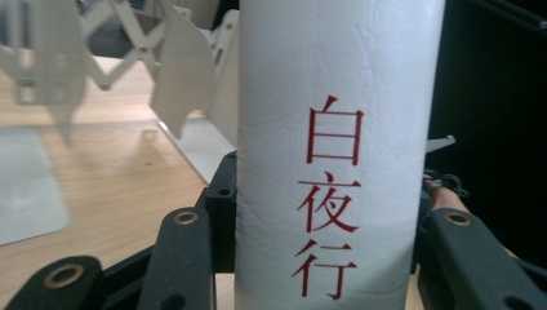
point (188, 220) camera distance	7.3 centimeters
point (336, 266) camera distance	6.6 centimeters
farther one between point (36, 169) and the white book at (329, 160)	Point (36, 169)
